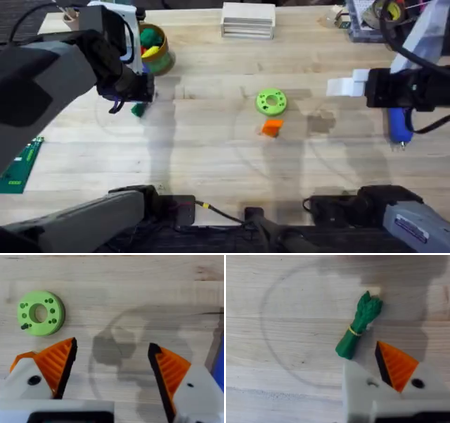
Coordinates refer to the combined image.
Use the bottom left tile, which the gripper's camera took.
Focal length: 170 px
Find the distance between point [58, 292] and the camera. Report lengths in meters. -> 0.335m
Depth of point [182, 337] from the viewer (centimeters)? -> 32.0cm
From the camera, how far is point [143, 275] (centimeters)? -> 31.7cm
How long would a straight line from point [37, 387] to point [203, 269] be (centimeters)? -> 32.5cm
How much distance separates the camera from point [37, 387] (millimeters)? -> 142mm
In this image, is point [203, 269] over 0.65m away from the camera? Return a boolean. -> false
